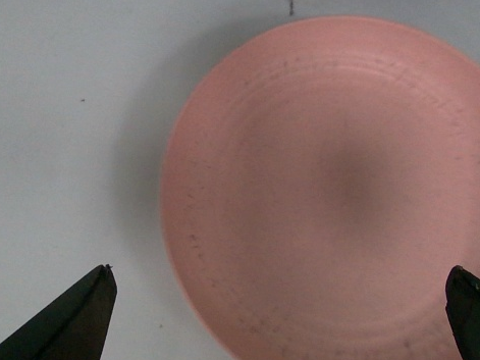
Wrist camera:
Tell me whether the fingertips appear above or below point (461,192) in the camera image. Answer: below
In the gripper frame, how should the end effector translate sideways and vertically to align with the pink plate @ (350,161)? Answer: right by 6.6 cm / down by 5.1 cm
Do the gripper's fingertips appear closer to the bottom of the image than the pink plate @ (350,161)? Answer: yes
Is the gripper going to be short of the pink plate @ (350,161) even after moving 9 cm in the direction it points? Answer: yes
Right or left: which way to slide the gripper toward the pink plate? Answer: right
